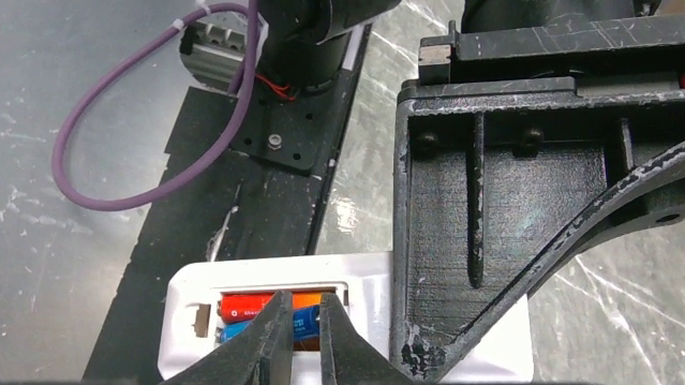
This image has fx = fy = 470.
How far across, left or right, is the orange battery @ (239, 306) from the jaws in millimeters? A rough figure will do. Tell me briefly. 23 mm to the left, more or less.
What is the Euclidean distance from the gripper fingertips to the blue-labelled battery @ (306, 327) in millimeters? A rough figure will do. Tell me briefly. My estimate: 8 mm.
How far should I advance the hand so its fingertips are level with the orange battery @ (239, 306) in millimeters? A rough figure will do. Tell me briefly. About 7 mm, forward only.
